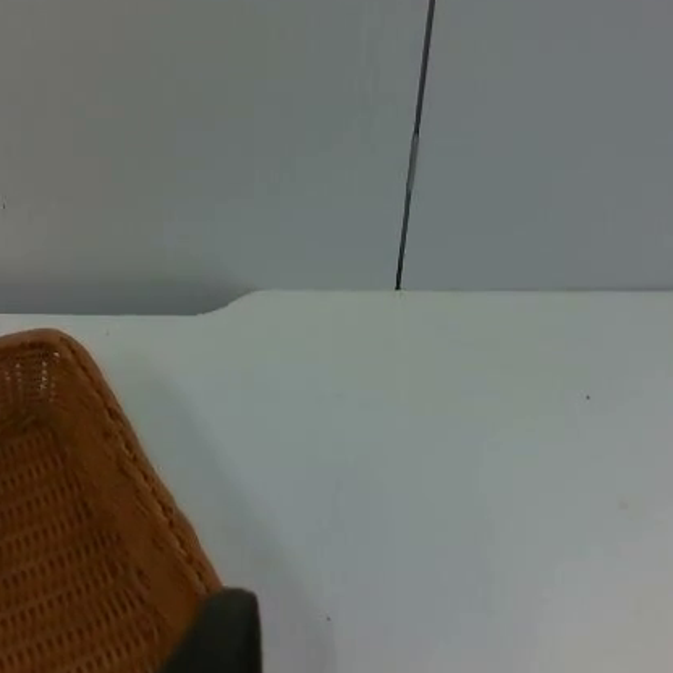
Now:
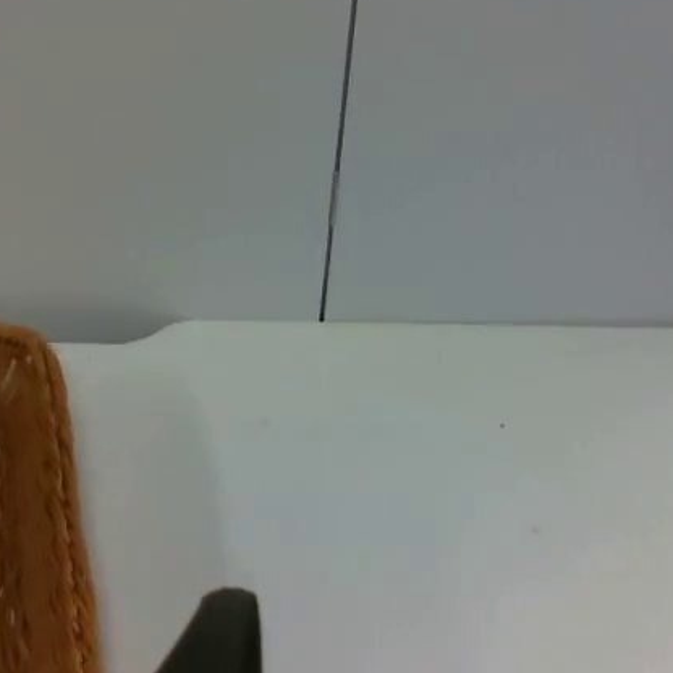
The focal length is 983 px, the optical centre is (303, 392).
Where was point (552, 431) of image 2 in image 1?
[642, 402]
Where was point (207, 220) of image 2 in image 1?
[278, 191]
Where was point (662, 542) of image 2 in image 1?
out of view
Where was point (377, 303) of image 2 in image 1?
[454, 271]
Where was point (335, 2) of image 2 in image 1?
out of view
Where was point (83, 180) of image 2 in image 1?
[152, 154]
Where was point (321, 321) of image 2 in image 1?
[397, 289]
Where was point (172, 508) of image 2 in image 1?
[249, 488]
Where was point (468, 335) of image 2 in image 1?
[550, 302]
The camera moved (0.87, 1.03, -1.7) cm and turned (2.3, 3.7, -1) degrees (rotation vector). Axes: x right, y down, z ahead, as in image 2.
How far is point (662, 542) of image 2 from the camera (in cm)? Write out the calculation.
In image 1: out of view, so can't triangulate
Depth: about 66.8 cm
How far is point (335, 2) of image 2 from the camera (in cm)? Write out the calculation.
In image 1: out of view, so can't triangulate
Depth: about 59.6 cm
